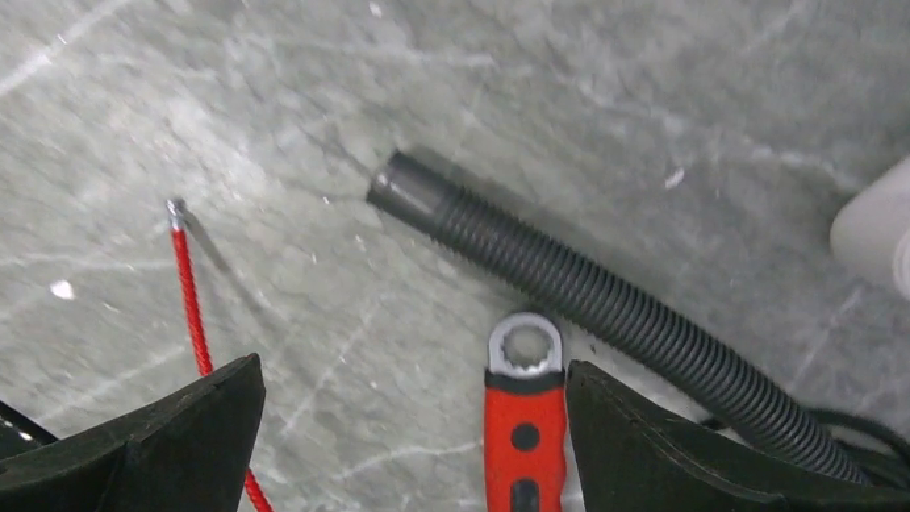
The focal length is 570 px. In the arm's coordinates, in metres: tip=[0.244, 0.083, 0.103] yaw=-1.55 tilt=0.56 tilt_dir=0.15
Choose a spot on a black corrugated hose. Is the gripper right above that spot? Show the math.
Black corrugated hose: at (576, 296)
Where the gripper would land: (439, 275)
Error right in the picture ≈ 0.053 m
Error up in the picture ≈ 0.000 m
Picture right, in the arm's axes = (cos(yaw), sin(yaw)) = (cos(-1.55), sin(-1.55)) = (0.021, -1.000)
Picture up, in the arm's axes = (-sin(yaw), cos(yaw)) = (1.000, 0.021)
Move = error right × picture right + error up × picture up = 0.053 × (0.021, -1.000) + 0.000 × (1.000, 0.021) = (0.001, -0.053) m
Goal = tip + move = (0.244, 0.083) + (0.001, -0.053) = (0.245, 0.030) m
Length of the move = √(0.001² + (-0.053)²) = 0.053 m
Lined up (within 0.02 m)? 0.053 ≥ 0.02, so no
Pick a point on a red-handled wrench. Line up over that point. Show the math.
Red-handled wrench: at (524, 461)
Where the gripper would land: (439, 275)
Error right in the picture ≈ 0.038 m
Error up in the picture ≈ -0.080 m
Picture right, in the arm's axes = (cos(yaw), sin(yaw)) = (cos(-1.55), sin(-1.55)) = (0.021, -1.000)
Picture up, in the arm's axes = (-sin(yaw), cos(yaw)) = (1.000, 0.021)
Move = error right × picture right + error up × picture up = 0.038 × (0.021, -1.000) + (-0.080) × (1.000, 0.021) = (-0.079, -0.040) m
Goal = tip + move = (0.244, 0.083) + (-0.079, -0.040) = (0.165, 0.043) m
Length of the move = √((-0.079)² + (-0.040)²) = 0.089 m
Lined up to begin with (within 0.02 m)? 0.089 ≥ 0.02, so no
